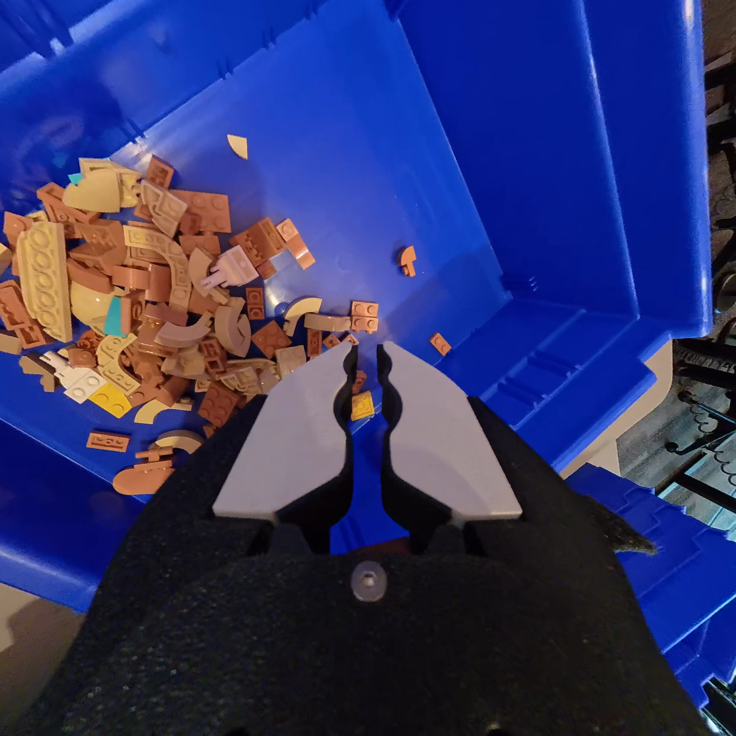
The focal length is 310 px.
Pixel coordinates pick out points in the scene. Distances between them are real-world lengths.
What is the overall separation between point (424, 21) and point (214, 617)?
8.61 inches

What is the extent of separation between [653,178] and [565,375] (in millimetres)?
86

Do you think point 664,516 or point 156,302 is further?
point 664,516

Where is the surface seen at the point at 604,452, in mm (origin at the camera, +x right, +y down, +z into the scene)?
(305, 109, 399)

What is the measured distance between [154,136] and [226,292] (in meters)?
0.067

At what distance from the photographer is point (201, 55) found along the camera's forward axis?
0.115 m

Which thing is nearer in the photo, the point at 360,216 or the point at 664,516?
the point at 360,216

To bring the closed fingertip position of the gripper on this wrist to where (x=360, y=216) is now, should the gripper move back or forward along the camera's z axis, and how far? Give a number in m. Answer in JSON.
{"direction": "forward", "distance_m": 0.024}

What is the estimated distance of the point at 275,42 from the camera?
13.3 cm

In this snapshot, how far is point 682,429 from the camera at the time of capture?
6.750 feet

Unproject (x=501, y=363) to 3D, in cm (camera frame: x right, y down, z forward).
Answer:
(7.9, -0.2, 18.4)

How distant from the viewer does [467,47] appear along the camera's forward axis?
0.436 feet

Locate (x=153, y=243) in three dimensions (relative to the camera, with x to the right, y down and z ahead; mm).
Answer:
(-93, -54, 134)

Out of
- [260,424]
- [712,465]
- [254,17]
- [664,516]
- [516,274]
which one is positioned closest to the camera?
[260,424]

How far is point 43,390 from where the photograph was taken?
0.143 m

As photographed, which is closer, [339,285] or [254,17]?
[254,17]

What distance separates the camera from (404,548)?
133mm

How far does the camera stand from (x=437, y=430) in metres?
0.083

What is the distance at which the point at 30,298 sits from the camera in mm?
126

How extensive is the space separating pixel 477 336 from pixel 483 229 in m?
0.068

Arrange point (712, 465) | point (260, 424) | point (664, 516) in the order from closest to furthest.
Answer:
point (260, 424), point (664, 516), point (712, 465)

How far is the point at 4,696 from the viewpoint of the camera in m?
0.184

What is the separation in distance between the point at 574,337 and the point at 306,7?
0.649 feet

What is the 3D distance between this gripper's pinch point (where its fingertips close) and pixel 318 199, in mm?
82

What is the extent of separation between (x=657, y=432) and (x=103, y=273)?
2.717m

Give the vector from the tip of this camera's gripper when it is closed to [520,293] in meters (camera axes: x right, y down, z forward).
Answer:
(0.105, -0.041, 0.068)

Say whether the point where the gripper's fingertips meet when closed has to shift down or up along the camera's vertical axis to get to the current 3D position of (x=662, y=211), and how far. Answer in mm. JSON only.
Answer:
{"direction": "up", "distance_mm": 51}
